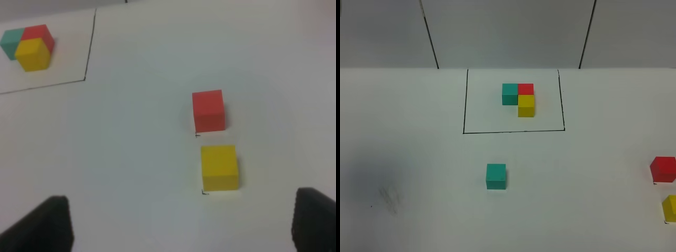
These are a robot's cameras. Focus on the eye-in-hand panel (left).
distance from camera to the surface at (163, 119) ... 0.461 m
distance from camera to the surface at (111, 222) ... 0.373 m
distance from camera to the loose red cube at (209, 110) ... 0.407 m
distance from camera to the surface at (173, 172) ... 0.400 m
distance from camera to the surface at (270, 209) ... 0.350 m
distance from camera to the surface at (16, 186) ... 0.428 m
